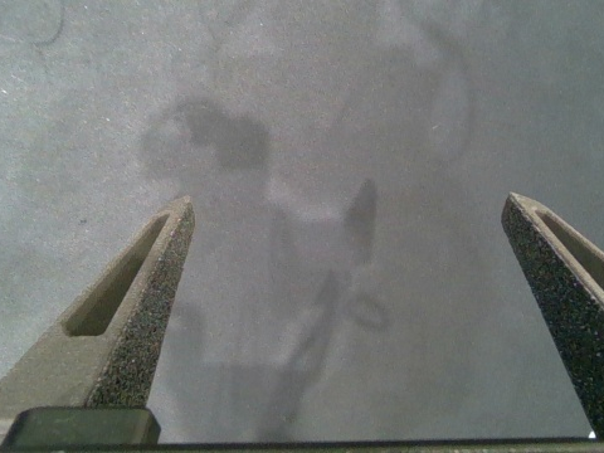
distance camera the point at column 360, row 195
[1] 23.7 cm
[2] 12.2 cm
[1]
Now find how far the point at column 67, row 329 is from the point at column 291, row 321.
[1] 50.2 cm
[2] 29.8 cm
[3] 17.7 cm
[3]
Give the depth of the point at column 98, row 381 relative to the camera.
[1] 6.9 cm
[2] 28.3 cm
[3] 14.0 cm
[4] 57.2 cm
[1]
please estimate depth for the point at column 383, row 346
[1] 13.2 cm
[2] 26.6 cm
[2]
How far does the point at column 98, row 381 sit from the point at column 383, row 346?
[1] 45.0 cm
[2] 10.9 cm
[3] 22.1 cm
[4] 91.5 cm
[3]
Give the depth of the point at column 67, row 329 relative to the camera.
[1] 4.6 cm
[2] 7.9 cm
[2]
